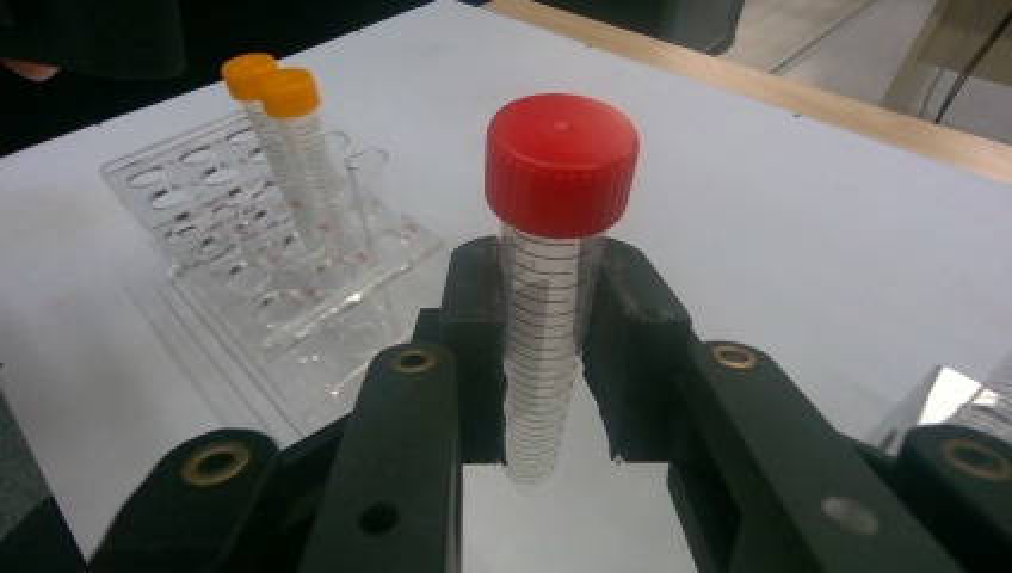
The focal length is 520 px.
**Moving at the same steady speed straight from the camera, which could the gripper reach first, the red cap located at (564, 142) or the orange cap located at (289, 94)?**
the red cap

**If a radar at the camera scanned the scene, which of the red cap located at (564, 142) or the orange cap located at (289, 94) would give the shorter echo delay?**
the red cap

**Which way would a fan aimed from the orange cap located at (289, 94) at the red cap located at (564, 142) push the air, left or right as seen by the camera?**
right

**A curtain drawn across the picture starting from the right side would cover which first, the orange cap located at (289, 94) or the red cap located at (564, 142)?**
the red cap

